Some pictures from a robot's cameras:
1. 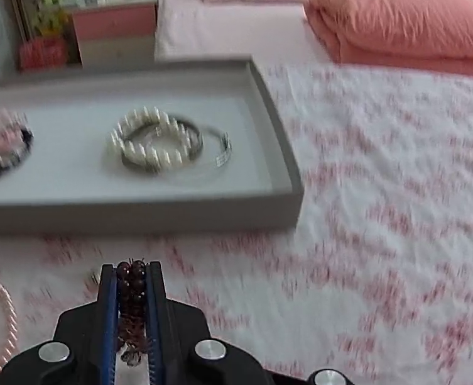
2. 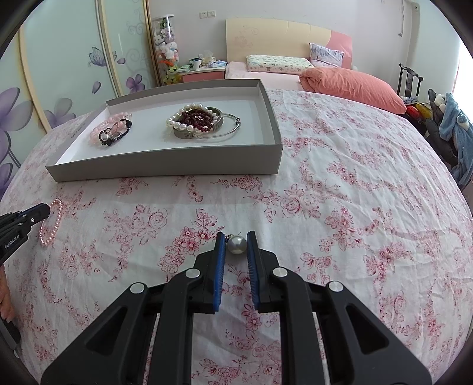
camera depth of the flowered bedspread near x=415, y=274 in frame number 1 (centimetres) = 22.9
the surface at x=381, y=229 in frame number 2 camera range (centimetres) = 12.5
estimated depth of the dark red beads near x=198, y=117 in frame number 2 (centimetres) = 21.9
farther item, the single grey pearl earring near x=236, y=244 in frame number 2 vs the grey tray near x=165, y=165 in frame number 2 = grey tray
